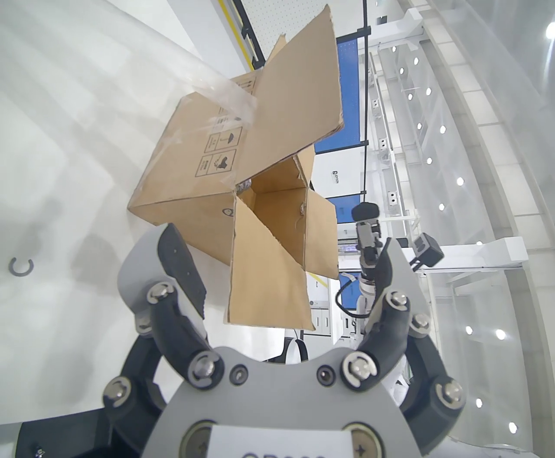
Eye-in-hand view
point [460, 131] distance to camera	5.19 metres
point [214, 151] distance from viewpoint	0.25 metres
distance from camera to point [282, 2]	1.64 metres
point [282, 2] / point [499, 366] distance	7.52 metres
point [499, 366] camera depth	4.17 metres
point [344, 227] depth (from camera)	5.48 metres
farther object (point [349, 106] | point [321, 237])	Point [349, 106]
